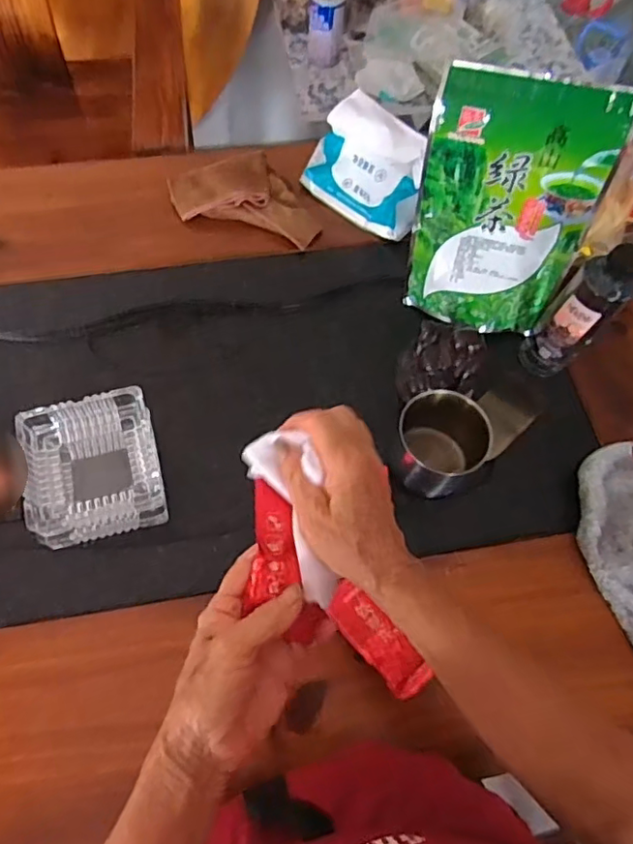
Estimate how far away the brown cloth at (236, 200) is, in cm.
74.2
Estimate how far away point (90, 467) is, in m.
0.553
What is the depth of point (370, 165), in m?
0.685
